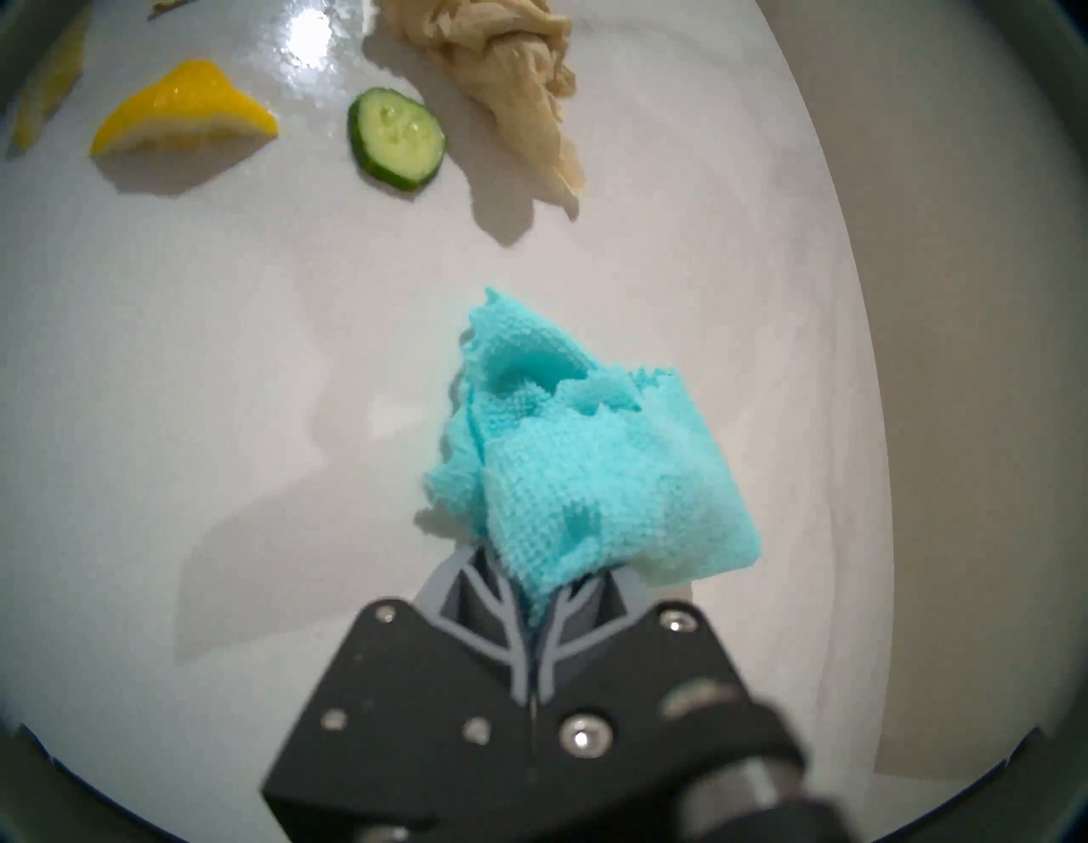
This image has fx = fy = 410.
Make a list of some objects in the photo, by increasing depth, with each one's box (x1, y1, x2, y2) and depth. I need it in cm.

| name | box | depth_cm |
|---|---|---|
| cucumber slice | [348, 88, 446, 191] | 10.3 |
| crumpled beige cloth | [383, 0, 585, 192] | 10.6 |

